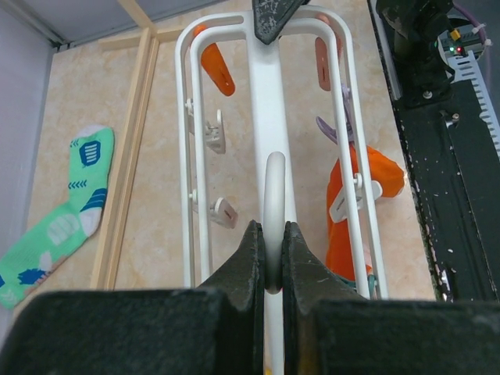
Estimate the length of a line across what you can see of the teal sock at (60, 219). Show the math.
Real size ≈ 35.0 cm
Opposite edges: (4, 306), (113, 139)
Size in pixels = √((113 − 4)² + (306 − 139)²) = 199 px
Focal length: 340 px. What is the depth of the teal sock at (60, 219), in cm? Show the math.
Depth = focal length × real size ÷ size in pixels = 340 × 35.0 ÷ 199 = 59.8 cm
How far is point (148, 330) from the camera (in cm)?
3.2
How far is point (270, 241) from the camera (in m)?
0.123
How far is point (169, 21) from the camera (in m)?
0.720
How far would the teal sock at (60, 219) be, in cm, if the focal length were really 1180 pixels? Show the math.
Depth = focal length × real size ÷ size in pixels = 1180 × 35.0 ÷ 199 = 207.5 cm
